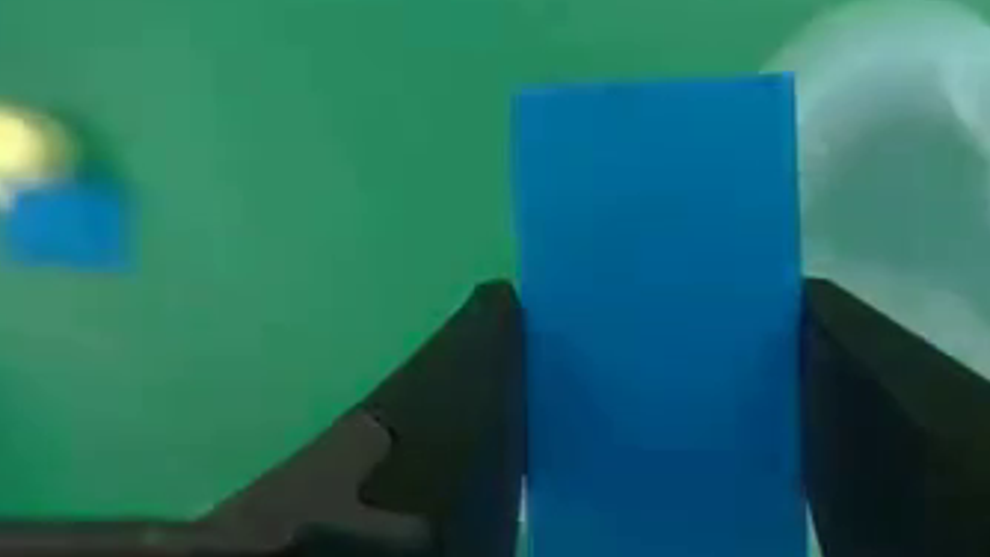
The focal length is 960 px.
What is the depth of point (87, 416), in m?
0.357
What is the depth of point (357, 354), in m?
0.316
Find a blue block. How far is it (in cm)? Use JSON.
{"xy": [653, 164], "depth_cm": 10.0}
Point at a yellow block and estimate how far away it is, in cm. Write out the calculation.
Location: (16, 152)
Edge pixels: (2, 206), (21, 110)
Size in the image = sqrt((21 - 2)**2 + (206 - 110)**2) = 98 px
Real size ~ 3.5 cm
Depth = focal length * real size / size in the image = 960 * 3.5 / 98 = 34.3 cm
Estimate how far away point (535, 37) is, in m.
0.288
